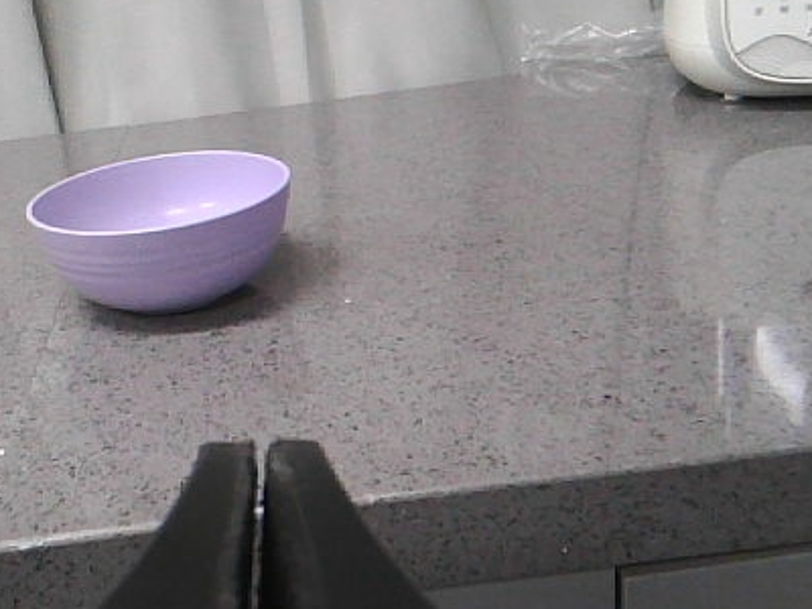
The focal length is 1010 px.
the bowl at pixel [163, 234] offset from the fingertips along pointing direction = 326 millimetres
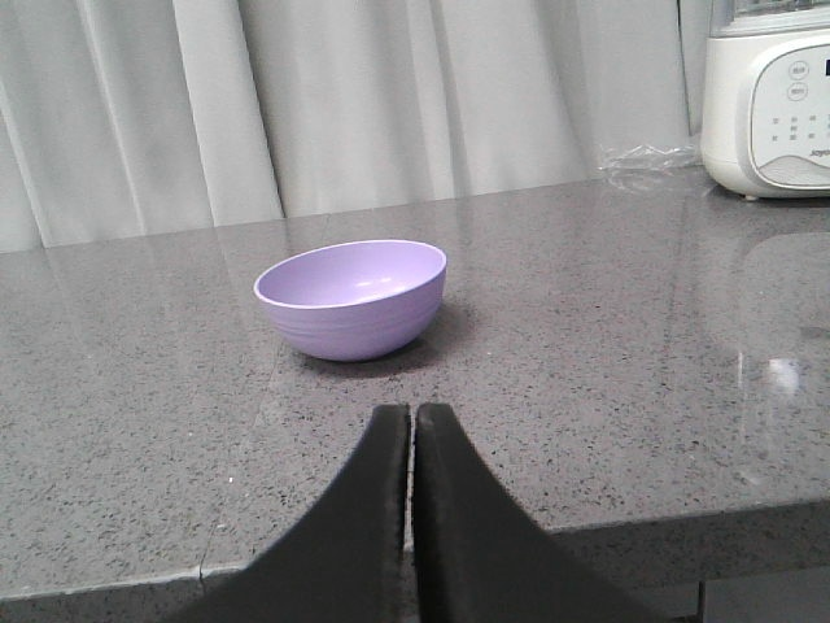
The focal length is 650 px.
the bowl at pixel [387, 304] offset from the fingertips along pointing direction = 263 millimetres
